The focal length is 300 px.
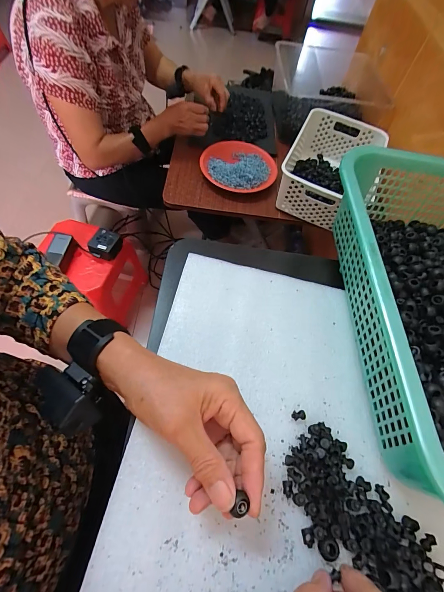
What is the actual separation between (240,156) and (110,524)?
2.721 feet

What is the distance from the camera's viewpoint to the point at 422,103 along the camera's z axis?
2.887ft

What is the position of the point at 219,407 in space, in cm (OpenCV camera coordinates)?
(-0.2, 8.2, 22.0)

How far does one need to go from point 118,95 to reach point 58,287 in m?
0.719

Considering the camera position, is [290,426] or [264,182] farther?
[264,182]

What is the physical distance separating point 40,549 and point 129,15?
114.2cm

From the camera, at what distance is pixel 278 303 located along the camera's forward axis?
0.349m

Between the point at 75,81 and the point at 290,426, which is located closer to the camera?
the point at 290,426

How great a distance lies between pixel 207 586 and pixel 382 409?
0.650ft

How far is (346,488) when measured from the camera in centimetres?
25.8

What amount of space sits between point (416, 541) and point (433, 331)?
18.5 cm

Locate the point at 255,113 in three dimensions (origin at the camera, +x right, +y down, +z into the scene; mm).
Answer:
(106, -572, 936)

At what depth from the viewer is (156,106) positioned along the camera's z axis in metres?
1.030

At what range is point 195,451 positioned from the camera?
204mm

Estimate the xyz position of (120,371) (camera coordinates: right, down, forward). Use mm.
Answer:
(-80, 60, 236)

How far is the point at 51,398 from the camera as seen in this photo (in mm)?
352

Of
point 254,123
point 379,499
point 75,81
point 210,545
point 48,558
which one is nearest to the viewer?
point 210,545

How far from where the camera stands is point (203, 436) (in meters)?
0.210

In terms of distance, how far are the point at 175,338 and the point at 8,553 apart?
22.4cm

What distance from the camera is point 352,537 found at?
9.40 inches

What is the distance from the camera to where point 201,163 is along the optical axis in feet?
2.546

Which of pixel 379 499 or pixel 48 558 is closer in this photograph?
pixel 379 499

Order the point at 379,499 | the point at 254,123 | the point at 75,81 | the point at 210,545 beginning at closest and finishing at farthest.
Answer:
the point at 210,545
the point at 379,499
the point at 75,81
the point at 254,123
